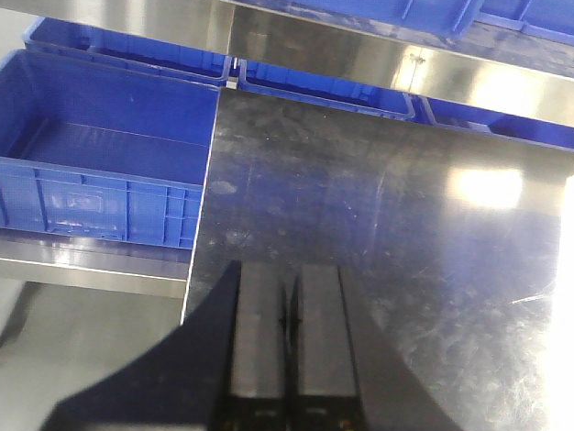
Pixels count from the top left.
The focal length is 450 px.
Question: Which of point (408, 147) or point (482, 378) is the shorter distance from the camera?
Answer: Point (482, 378)

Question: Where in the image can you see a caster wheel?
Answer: No caster wheel in view

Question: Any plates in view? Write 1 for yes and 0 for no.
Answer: 0

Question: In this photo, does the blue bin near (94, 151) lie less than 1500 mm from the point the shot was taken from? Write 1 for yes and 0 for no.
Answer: 1

